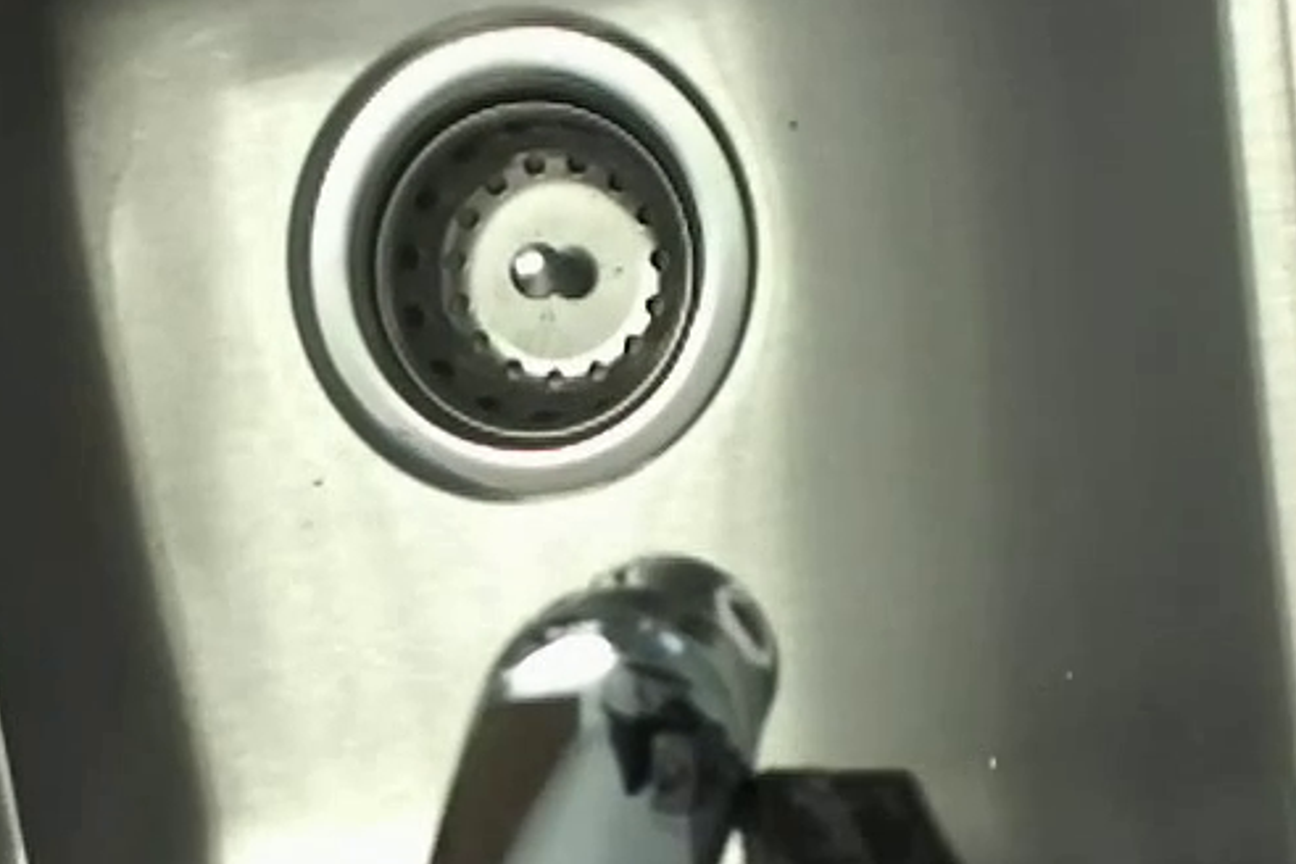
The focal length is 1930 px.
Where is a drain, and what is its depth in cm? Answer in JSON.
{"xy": [525, 230], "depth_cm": 49.1}
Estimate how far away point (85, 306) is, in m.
0.511
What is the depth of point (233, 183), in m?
0.499
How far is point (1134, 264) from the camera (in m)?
0.424
